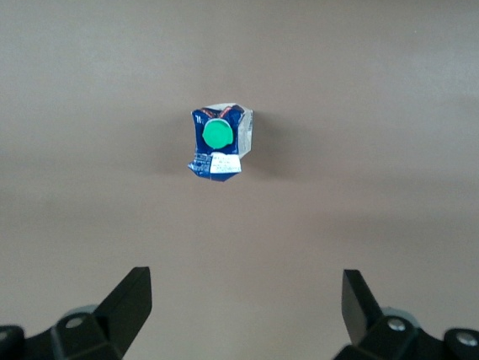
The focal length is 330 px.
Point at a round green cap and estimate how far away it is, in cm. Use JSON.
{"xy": [217, 136], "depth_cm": 37.7}
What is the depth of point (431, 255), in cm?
60.9
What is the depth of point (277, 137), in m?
0.568
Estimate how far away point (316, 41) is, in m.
0.541
